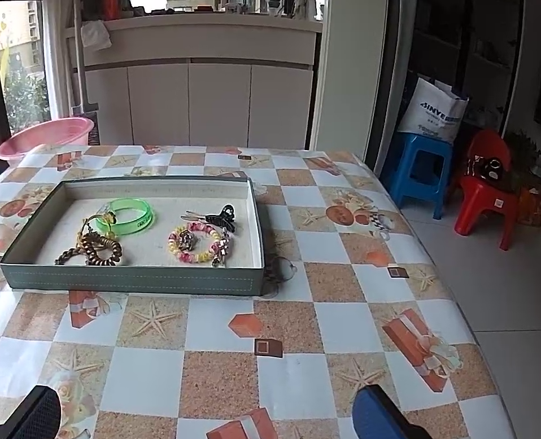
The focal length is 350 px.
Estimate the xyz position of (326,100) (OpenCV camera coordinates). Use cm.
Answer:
(26.9, -55.5, 153.2)

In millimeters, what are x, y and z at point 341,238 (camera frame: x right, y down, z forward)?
(97, 24, 468)

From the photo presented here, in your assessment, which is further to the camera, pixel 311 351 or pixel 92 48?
pixel 92 48

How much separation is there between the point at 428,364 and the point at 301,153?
516mm

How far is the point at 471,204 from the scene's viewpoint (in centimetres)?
167.3

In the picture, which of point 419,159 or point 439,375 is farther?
point 419,159

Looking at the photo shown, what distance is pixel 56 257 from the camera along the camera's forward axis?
36.4 centimetres

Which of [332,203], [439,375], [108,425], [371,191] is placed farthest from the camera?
[371,191]

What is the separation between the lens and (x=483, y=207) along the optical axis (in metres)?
1.653

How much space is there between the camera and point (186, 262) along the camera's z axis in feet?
1.246

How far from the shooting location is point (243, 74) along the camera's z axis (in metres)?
1.551

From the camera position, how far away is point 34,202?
18.26 inches

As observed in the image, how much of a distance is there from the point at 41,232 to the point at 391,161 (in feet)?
5.605

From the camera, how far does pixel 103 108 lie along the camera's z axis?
1539 mm

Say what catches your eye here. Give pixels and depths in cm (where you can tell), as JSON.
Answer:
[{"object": "grey-green tray", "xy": [130, 281], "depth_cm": 32.5}, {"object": "pink basin", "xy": [46, 137], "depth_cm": 122.4}, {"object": "green bangle", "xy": [130, 217]}, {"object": "pastel bead bracelet", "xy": [195, 242]}, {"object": "gold chain", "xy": [96, 253]}, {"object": "black hair clip", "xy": [221, 217], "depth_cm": 43.9}]

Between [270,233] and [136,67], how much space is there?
1.397m

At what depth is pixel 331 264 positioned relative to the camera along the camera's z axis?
41.7 centimetres

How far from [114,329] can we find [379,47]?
1.566 metres
